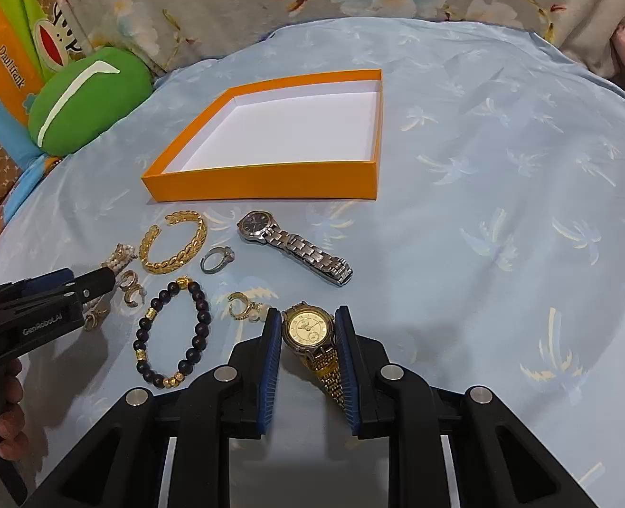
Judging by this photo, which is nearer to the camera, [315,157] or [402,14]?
[315,157]

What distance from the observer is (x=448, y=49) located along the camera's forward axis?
1.127ft

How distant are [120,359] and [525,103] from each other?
0.466m

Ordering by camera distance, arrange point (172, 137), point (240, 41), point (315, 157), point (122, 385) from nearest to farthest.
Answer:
point (122, 385) < point (315, 157) < point (172, 137) < point (240, 41)

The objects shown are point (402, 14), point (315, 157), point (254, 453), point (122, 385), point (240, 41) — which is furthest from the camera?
point (240, 41)

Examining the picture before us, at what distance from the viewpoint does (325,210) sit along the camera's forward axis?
20.3 cm

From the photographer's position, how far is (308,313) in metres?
0.126

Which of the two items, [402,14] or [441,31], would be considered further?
[402,14]

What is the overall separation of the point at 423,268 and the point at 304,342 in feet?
0.273

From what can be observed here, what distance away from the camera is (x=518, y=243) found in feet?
0.499

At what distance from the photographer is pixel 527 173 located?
18.9cm

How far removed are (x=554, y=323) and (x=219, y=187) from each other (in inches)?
9.78

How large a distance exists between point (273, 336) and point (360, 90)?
328 mm

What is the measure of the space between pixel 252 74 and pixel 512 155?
1.438 feet

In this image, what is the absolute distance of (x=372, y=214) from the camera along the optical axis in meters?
0.192

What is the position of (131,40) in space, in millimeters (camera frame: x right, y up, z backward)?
(-452, 529, -483)

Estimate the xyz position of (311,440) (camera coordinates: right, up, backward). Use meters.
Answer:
(0.000, -0.083, -0.112)

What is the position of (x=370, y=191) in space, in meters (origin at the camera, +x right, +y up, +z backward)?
(0.040, 0.043, -0.196)

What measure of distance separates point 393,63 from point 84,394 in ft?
1.724

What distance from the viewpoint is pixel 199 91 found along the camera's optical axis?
0.447 m

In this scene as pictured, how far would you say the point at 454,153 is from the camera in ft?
0.711

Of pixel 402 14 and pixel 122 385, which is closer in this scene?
pixel 122 385

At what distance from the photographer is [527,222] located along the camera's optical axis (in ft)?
0.525
